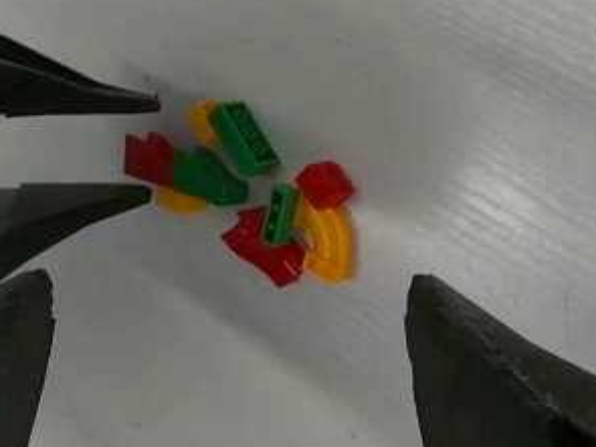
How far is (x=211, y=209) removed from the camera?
0.36 m

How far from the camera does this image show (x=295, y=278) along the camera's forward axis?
13.10 inches

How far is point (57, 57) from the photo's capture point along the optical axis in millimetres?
411

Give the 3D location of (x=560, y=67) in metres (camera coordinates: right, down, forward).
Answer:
(0.084, -0.050, 0.257)

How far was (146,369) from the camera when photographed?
406 millimetres

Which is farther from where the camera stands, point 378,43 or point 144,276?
point 144,276

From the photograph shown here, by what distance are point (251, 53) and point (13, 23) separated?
6.91 inches

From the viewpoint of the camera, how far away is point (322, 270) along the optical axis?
1.042ft

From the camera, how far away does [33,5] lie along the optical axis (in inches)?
16.39

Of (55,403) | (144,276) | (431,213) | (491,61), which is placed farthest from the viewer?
(55,403)

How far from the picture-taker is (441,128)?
28.5cm

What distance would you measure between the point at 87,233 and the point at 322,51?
0.18 metres

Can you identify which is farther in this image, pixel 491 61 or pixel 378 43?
pixel 378 43

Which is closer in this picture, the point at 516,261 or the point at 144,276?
the point at 516,261

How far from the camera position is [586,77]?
252mm

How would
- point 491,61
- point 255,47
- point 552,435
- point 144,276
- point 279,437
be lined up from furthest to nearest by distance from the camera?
point 144,276
point 279,437
point 255,47
point 491,61
point 552,435

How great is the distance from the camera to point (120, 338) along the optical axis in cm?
41.5

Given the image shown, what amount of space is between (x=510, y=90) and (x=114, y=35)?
0.20m

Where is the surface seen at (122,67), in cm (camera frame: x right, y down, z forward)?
(-8.6, -7.6, 38.2)

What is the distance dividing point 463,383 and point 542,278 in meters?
0.17

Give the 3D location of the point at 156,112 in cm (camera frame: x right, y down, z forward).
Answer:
(-6.3, -4.9, 34.8)

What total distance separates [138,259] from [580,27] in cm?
23.7

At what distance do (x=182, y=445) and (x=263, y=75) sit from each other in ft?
0.62
